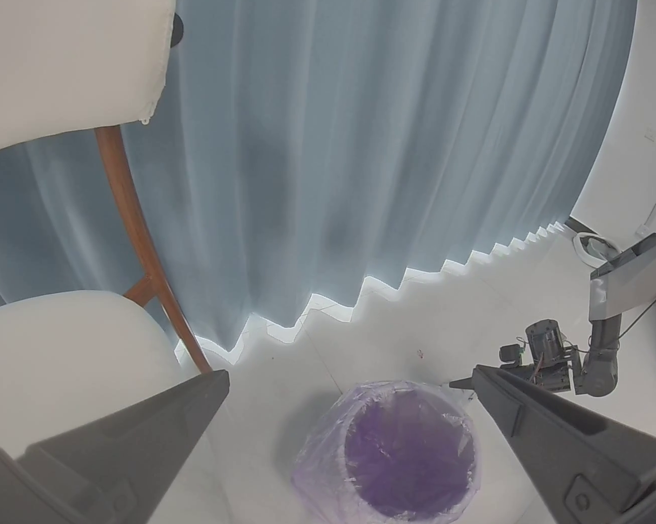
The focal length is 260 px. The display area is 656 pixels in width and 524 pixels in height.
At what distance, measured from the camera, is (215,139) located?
1.291ft

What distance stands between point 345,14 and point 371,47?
79 millimetres

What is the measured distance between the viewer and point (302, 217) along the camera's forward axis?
532 mm

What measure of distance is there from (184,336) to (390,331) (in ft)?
1.959

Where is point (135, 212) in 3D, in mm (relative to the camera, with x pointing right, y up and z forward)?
(-239, 57, 279)

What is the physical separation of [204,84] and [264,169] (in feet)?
0.604

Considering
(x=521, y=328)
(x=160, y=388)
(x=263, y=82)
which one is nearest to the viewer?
(x=160, y=388)

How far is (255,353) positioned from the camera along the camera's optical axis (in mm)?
714

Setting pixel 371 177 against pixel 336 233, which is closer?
pixel 371 177

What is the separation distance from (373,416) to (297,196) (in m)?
0.408

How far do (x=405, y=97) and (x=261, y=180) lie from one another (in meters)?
0.328

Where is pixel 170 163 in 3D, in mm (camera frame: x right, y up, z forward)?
(-249, 150, 358)

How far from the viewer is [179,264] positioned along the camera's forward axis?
514mm

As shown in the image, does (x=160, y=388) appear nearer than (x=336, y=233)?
Yes

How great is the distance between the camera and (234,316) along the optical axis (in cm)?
66.2

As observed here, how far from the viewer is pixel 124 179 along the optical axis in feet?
0.810

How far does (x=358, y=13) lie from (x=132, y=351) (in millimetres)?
608

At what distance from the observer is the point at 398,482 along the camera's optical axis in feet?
1.218

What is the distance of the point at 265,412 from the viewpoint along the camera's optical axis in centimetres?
58.5

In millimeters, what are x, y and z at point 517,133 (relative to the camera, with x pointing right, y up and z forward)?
(655, 443, 707)

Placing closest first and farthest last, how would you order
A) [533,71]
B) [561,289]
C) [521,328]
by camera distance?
[533,71] < [521,328] < [561,289]

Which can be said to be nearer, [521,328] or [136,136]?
[136,136]

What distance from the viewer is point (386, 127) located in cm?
47.9
